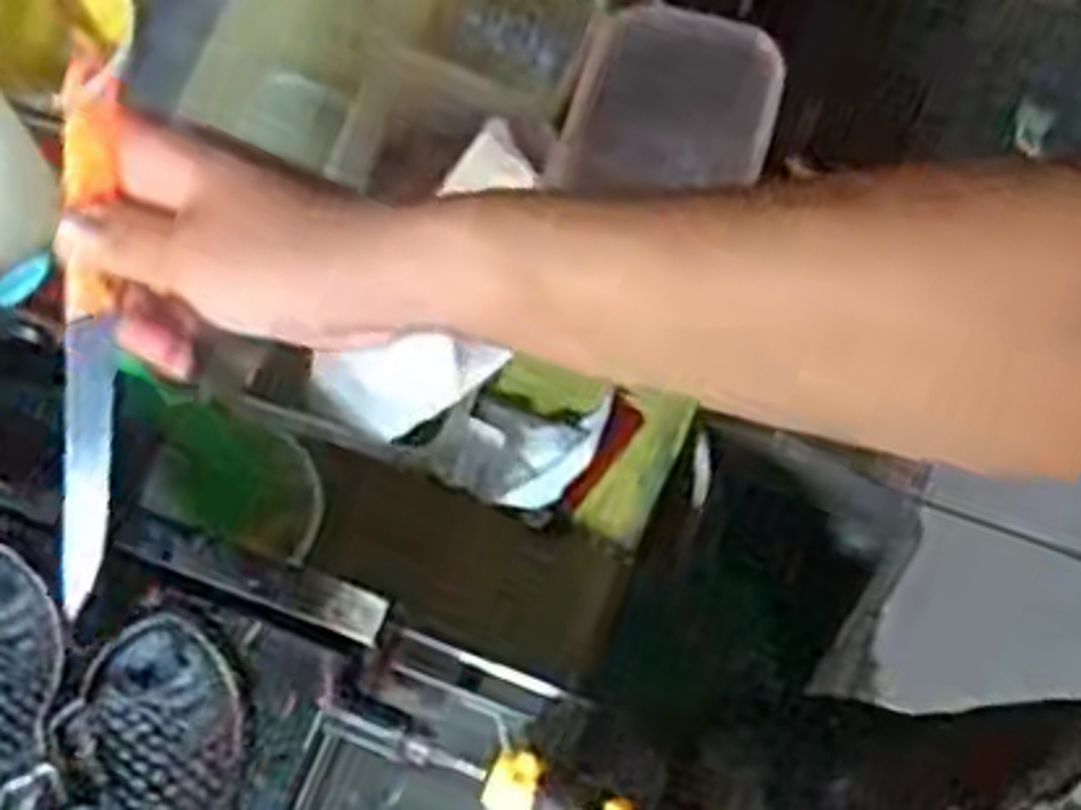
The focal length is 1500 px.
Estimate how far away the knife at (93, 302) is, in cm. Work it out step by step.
Edge pixels: (90, 51), (90, 599)
Actual size across the line of sight ≈ 20.2 cm
Size in the image = 599 - 51 = 548 px
Depth = focal length × actual size / size in the image = 1500 × 20.2 / 548 = 55.3 cm
